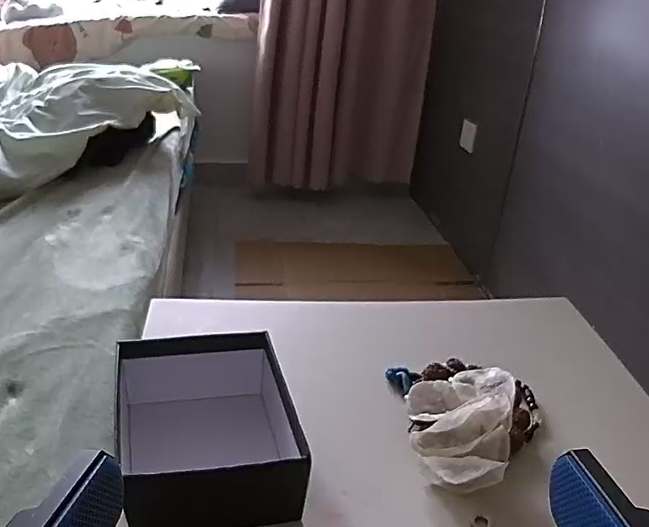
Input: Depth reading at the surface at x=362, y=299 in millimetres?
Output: The depth is 1308 mm.
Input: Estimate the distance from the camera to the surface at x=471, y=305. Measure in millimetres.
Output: Somewhere near 504 mm.
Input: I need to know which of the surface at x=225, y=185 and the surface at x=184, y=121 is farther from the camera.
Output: Farther: the surface at x=225, y=185
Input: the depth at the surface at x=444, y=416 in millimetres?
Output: The depth is 307 mm.
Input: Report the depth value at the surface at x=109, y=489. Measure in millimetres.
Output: I'd say 96 mm.
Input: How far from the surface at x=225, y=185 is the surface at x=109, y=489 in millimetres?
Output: Somewhere around 1841 mm.
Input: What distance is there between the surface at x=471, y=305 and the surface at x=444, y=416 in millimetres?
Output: Straight line: 216 mm.
